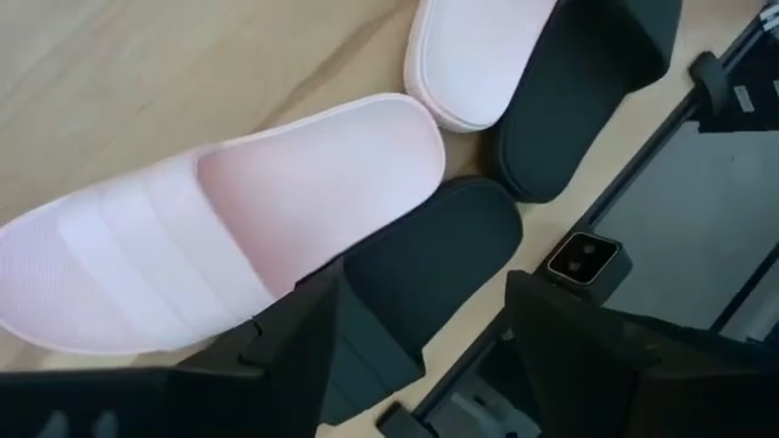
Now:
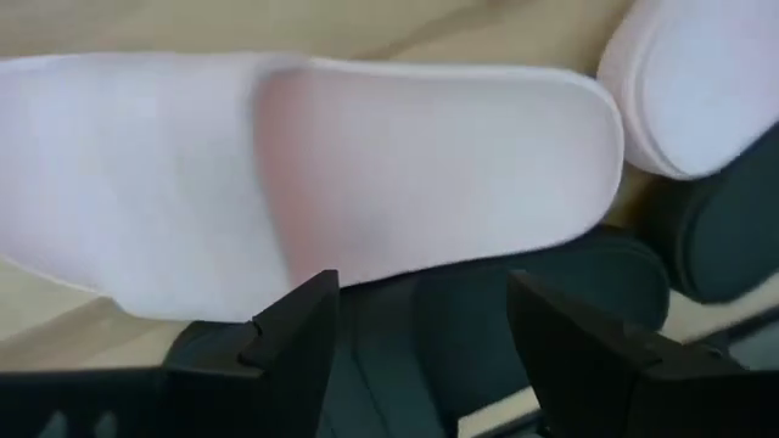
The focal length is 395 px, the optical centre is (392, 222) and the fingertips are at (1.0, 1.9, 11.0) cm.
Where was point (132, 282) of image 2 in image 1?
[160, 326]
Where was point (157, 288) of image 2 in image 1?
[178, 323]
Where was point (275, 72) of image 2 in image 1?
[201, 158]
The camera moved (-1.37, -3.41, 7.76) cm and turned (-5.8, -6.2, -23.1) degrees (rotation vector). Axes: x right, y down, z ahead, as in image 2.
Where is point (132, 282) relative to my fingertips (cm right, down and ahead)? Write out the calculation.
Match in image 1: (160, 326)
Lens distortion: small
Without the rotation = (160, 326) rotated by (5.8, 6.2, 23.1) degrees = (203, 197)
Shift in y = 197 - 282 = -85 px
Pixels from centre = 197 - 222 = -25 px
Depth = (focal length * move down - pixels from centre * move ahead) / shift = (395 * (-3.41) - (-25) * 7.76) / (-85) = (-1346.95 - (-194)) / (-85) = -1152.95 / (-85) = 13.6 cm
Right of the camera ≈ -9.1 cm
Down from the camera ≈ 2.1 cm
Offset = (right, down, depth) - fingertips = (-9.1, 2.1, 13.6) - (1.0, 1.9, 11.0) = (-10.1, 0.2, 2.6) cm
Between the fingers? no
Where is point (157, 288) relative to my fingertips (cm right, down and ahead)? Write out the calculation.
Match in image 1: (178, 323)
Lens distortion: small
Without the rotation = (178, 323) rotated by (5.8, 6.2, 23.1) degrees = (218, 201)
Shift in y = 201 - 288 = -87 px
Pixels from centre = 201 - 222 = -21 px
Depth = (focal length * move down - pixels from centre * move ahead) / shift = (395 * (-3.41) - (-21) * 7.76) / (-87) = (-1346.95 - (-162.96)) / (-87) = -1183.99 / (-87) = 13.6 cm
Right of the camera = (x - centre x) * depth / focal length = (157 - 392) * 13.6 / 395 = -8.1 cm
Down from the camera = (y - centre y) * depth / focal length = (288 - 222) * 13.6 / 395 = 2.3 cm
Offset = (right, down, depth) - fingertips = (-8.1, 2.3, 13.6) - (1.0, 1.9, 11.0) = (-9.1, 0.4, 2.6) cm
Between the fingers? no
